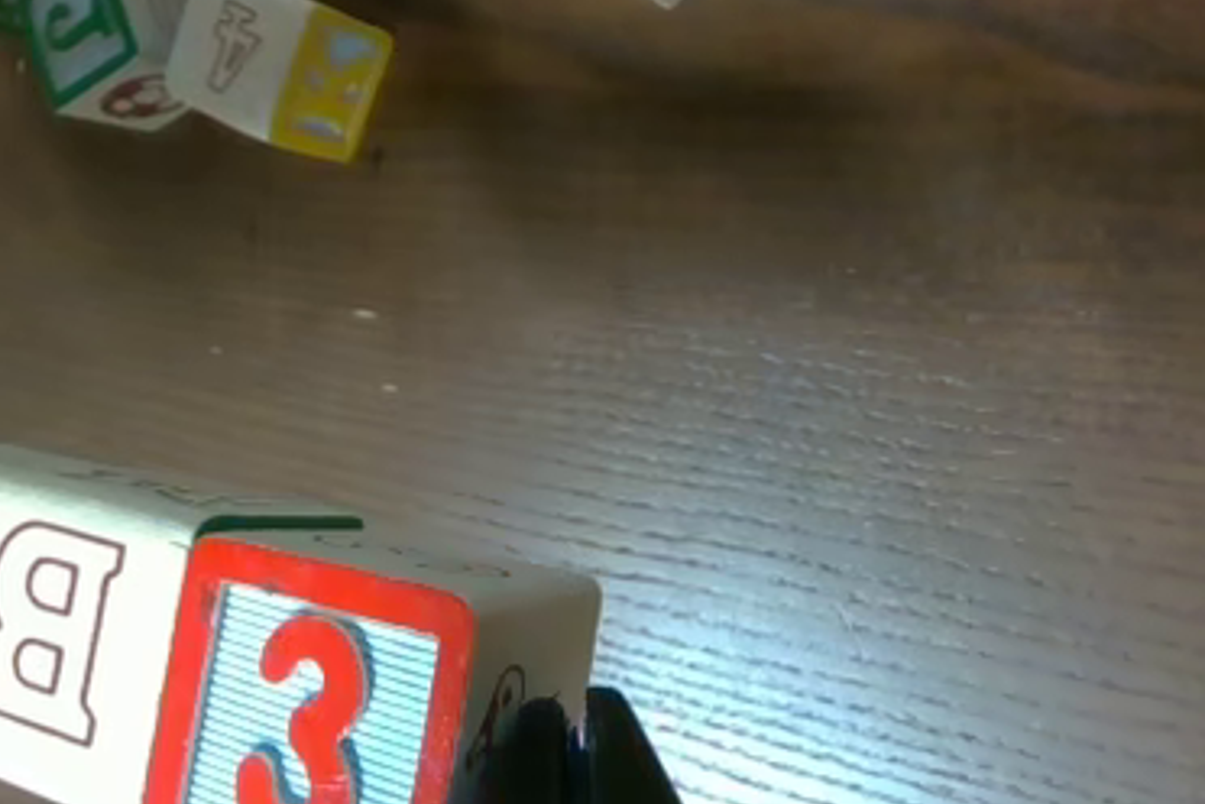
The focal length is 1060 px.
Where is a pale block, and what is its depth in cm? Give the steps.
Pixel: (280, 63)
Endpoints: (184, 28), (370, 104)
Span in pixels = sqrt((370 - 184)^2 + (104 - 28)^2) = 201 px
Actual span: about 4.0 cm
Depth = focal length * actual span / span in pixels = 1060 * 4.0 / 201 = 21.1 cm
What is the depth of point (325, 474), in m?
0.25
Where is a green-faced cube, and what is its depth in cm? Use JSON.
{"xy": [108, 1], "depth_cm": 22.5}
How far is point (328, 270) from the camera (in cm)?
24.3
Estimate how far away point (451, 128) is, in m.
0.23
